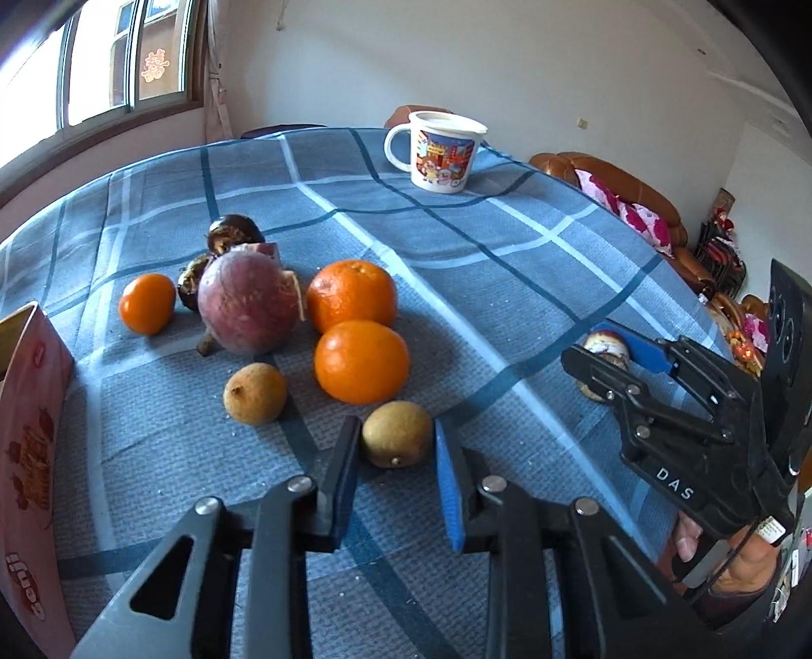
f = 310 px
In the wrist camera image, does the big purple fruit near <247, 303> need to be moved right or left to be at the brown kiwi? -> right
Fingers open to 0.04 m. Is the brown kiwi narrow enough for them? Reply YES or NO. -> YES
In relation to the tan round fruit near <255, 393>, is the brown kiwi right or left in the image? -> right
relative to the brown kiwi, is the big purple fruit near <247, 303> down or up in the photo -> up
